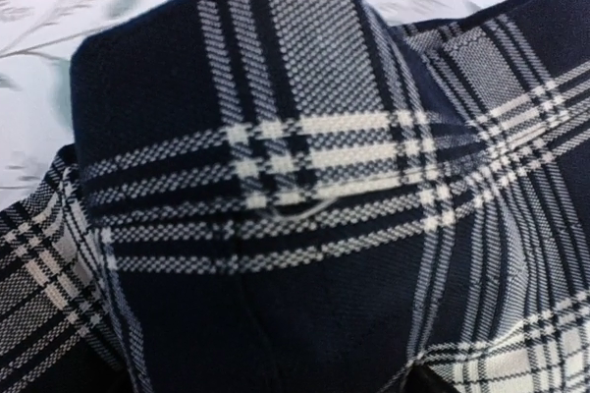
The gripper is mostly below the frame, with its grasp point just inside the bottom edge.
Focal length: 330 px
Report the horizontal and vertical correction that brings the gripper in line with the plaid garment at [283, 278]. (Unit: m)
Needs 0.002m to the right and 0.048m up to point at the plaid garment.
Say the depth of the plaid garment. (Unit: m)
Its depth is about 0.066m.
